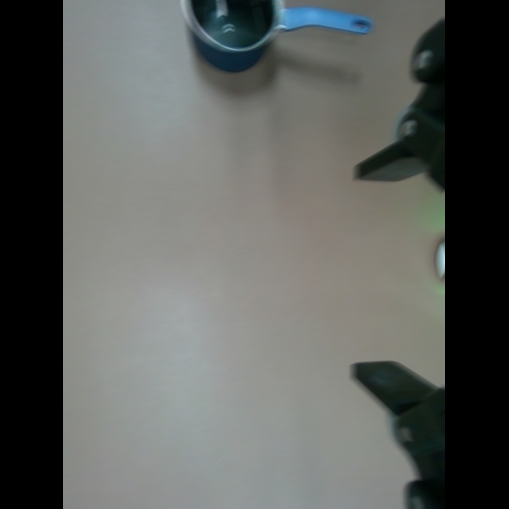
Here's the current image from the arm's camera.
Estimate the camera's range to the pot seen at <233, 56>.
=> 21.8 inches.
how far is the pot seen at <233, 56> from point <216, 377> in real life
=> 24.5 inches.
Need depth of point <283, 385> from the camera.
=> 26.2 inches.
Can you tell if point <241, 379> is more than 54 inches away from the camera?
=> No.
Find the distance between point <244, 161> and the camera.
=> 24.9 inches.
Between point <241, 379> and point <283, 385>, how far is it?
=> 3.6 inches.
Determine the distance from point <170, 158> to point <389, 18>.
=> 22.7 inches.
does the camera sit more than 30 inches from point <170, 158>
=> No.
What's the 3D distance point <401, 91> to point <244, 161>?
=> 15.6 inches.
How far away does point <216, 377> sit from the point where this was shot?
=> 25.2 inches.
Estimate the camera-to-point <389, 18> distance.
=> 26.7 inches.
